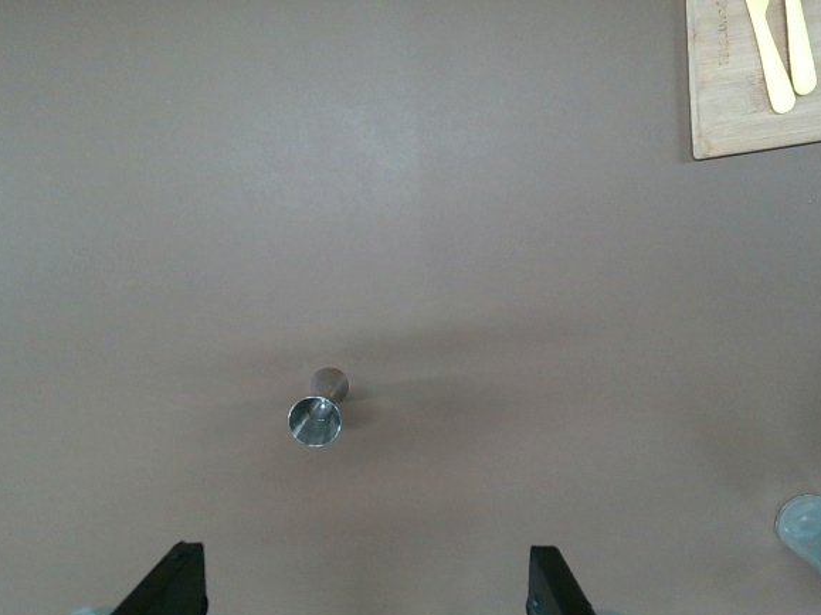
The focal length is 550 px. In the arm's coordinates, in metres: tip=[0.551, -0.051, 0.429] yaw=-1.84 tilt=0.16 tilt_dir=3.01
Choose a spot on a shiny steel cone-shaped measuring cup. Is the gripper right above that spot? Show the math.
Shiny steel cone-shaped measuring cup: at (316, 421)
Where the gripper would land: (385, 305)
Offset right in the picture ~ -0.065 m
Offset up in the picture ~ -0.087 m
Picture right, in the arm's axes = (cos(yaw), sin(yaw)) = (cos(-1.84), sin(-1.84)) = (-0.266, -0.964)
Picture up, in the arm's axes = (-sin(yaw), cos(yaw)) = (0.964, -0.266)
Move = offset right * picture right + offset up * picture up = -0.065 * (-0.266, -0.964) + (-0.087) * (0.964, -0.266) = (-0.067, 0.086) m
Target = tip + move = (0.551, -0.051) + (-0.067, 0.086) = (0.484, 0.035) m
Distance to move = sqrt((-0.067)**2 + 0.086**2) = 0.109 m
Lined up (within 0.02 m)? 0.109 >= 0.02, so no
